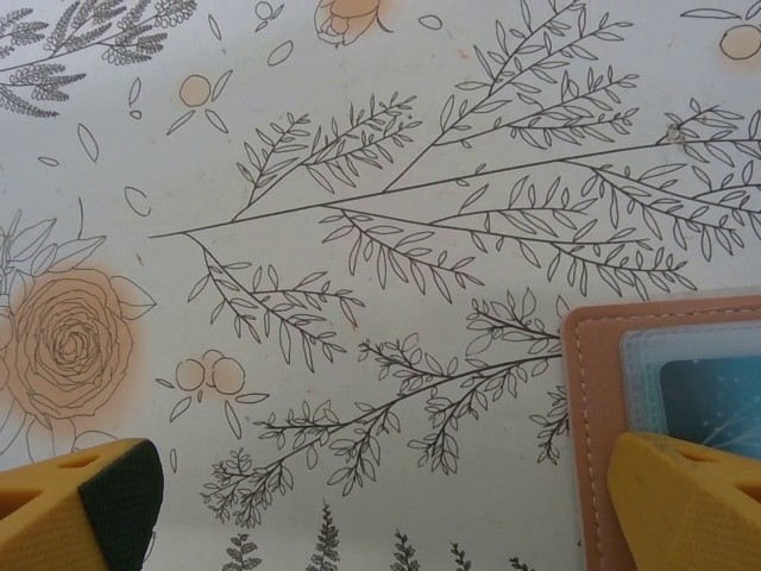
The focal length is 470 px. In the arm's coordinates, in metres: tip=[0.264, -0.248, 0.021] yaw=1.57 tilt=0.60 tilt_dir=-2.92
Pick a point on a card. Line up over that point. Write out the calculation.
Card: pixel (711, 395)
Where the gripper would land: (395, 444)
Gap right in the image ≈ 0.066 m
Gap up in the image ≈ 0.012 m
Image right, in the arm's axes = (cos(yaw), sin(yaw)) = (cos(1.57), sin(1.57)) = (0.001, 1.000)
Image up, in the arm's axes = (-sin(yaw), cos(yaw)) = (-1.000, 0.001)
Move = gap right · image right + gap up · image up = 0.066 · (0.001, 1.000) + 0.012 · (-1.000, 0.001) = (-0.012, 0.066) m
Target = tip + move = (0.264, -0.248) + (-0.012, 0.066) = (0.252, -0.182) m
Length of the move = √((-0.012)² + 0.066²) = 0.067 m
Lined up before the move (within 0.02 m)? 0.067 ≥ 0.02, so no
